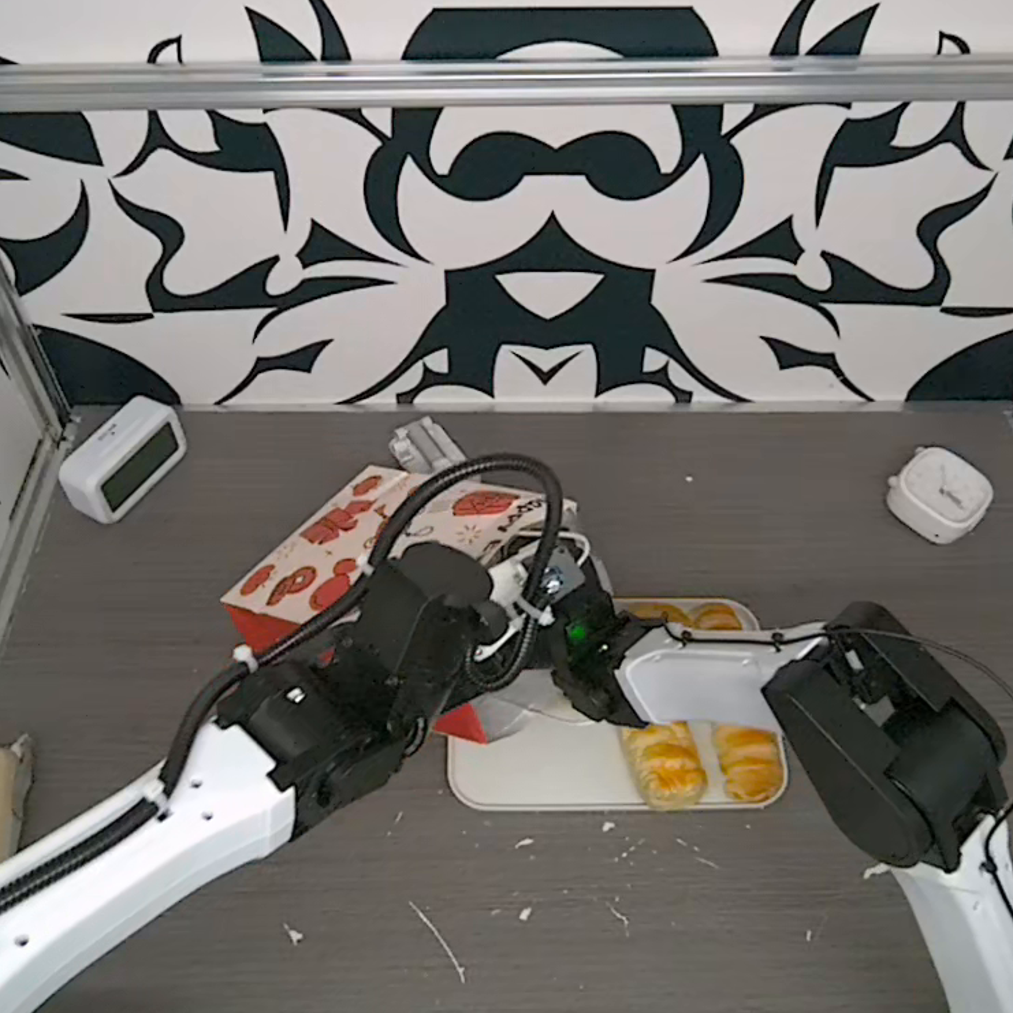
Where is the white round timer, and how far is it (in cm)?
(939, 494), 111.0 cm
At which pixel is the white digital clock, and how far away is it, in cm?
(125, 454), 108.9 cm
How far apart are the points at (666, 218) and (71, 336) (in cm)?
69.3
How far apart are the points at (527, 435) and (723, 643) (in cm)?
58.8
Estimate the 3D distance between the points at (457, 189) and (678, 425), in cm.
40.1
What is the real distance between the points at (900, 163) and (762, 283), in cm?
19.3
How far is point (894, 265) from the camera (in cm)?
114.4
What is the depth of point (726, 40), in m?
0.948
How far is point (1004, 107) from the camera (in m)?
0.998
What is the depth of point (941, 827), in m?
0.563
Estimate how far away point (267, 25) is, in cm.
92.9
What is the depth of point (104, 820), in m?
0.477
